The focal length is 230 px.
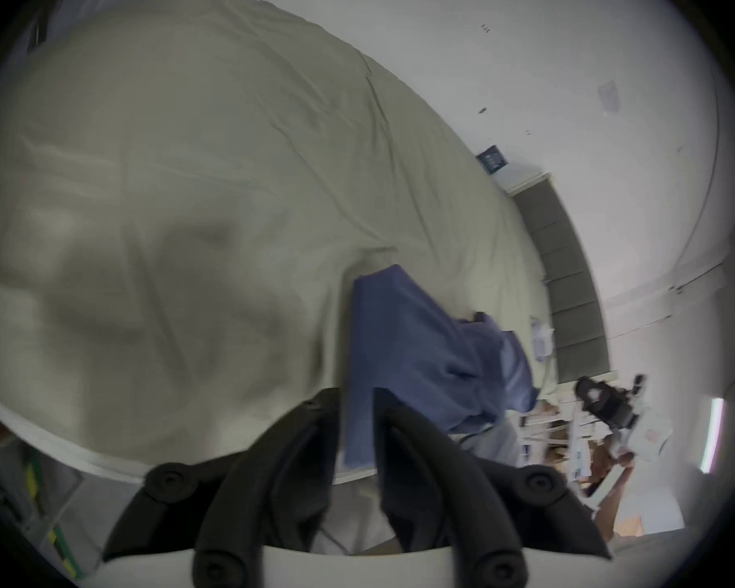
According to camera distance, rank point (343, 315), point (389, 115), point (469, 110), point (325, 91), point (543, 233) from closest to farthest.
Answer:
point (343, 315)
point (325, 91)
point (389, 115)
point (469, 110)
point (543, 233)

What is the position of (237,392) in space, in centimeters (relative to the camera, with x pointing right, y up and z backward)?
(-8.3, -6.4, -12.7)

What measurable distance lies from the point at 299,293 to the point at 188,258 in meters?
0.087

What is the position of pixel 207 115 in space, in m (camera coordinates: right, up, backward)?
(-0.155, 0.174, -0.147)

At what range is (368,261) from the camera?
23.6 cm

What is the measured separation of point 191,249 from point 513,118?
4.686ft

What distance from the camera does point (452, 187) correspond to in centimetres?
49.2

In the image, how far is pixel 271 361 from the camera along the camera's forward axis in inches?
5.83

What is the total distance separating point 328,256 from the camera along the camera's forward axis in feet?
0.669

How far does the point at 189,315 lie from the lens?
11.9cm

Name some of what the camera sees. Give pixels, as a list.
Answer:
- shirt [413, 336]

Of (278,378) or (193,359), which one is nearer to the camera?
(193,359)

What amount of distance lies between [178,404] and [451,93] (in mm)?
1310

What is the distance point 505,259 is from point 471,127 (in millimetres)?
825

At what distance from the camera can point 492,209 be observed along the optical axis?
72.0cm

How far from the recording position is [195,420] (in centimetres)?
10.4

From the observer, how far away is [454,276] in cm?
35.7

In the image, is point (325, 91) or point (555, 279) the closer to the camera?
point (325, 91)
